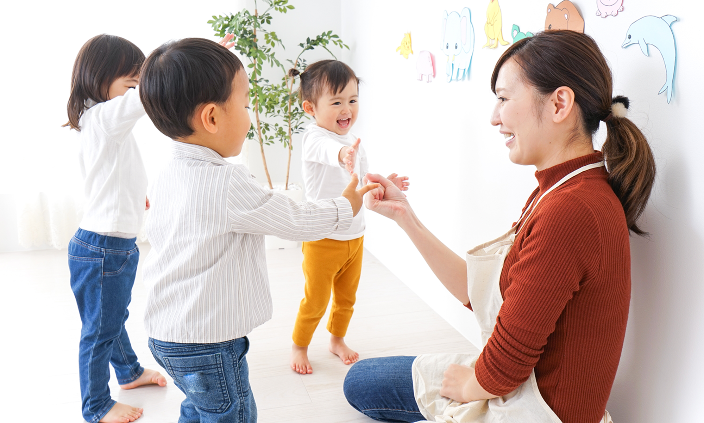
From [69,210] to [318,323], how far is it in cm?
226

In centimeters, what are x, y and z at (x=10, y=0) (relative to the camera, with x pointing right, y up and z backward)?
(-212, 131, -311)

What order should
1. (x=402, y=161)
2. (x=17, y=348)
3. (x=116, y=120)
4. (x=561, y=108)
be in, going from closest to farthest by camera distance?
1. (x=561, y=108)
2. (x=116, y=120)
3. (x=17, y=348)
4. (x=402, y=161)

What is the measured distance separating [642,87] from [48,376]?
6.88 feet

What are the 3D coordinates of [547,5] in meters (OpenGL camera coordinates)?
(0.56, 0.59, -1.43)

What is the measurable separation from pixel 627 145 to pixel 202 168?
87cm

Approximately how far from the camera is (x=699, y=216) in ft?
3.19

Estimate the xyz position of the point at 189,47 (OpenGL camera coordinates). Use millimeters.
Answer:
(-339, 344, -1048)

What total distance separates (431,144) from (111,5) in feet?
7.77

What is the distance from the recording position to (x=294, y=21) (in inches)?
141

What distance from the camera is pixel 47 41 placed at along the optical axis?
3.16 metres

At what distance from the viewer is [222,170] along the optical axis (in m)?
1.06

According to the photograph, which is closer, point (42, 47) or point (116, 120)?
point (116, 120)

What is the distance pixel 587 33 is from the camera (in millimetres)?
1272

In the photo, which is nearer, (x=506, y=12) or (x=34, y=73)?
(x=506, y=12)

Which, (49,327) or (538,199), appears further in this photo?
(49,327)

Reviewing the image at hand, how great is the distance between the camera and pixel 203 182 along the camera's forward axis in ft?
3.46

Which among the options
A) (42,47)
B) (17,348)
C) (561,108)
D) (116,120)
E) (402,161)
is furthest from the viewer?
(42,47)

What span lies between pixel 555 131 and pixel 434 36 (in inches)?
50.1

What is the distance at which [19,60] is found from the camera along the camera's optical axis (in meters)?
3.15

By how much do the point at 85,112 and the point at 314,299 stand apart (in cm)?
98

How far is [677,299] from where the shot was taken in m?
1.02

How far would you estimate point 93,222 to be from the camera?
1.52 m
